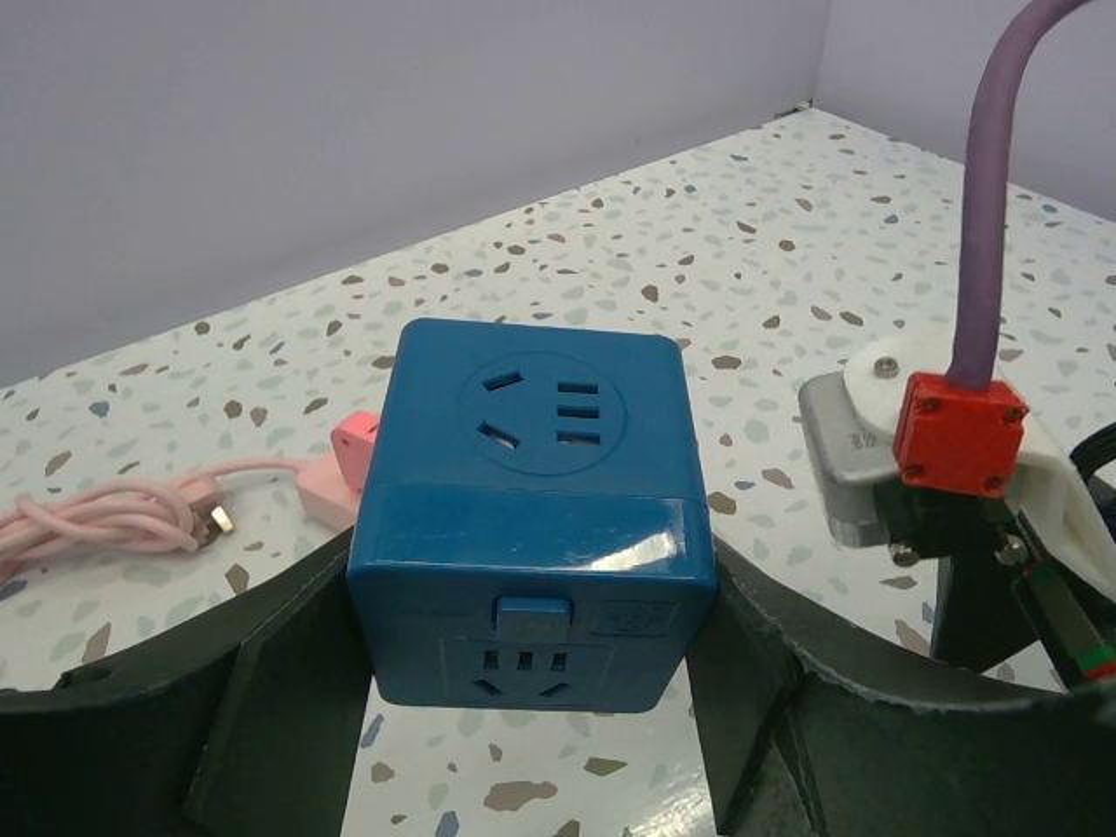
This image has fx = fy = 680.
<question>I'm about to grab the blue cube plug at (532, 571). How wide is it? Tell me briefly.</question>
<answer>The blue cube plug at (532, 571) is approximately 5.6 cm in width.</answer>
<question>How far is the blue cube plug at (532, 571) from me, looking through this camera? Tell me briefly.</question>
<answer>The distance from the camera to the blue cube plug at (532, 571) is 10.2 cm.</answer>
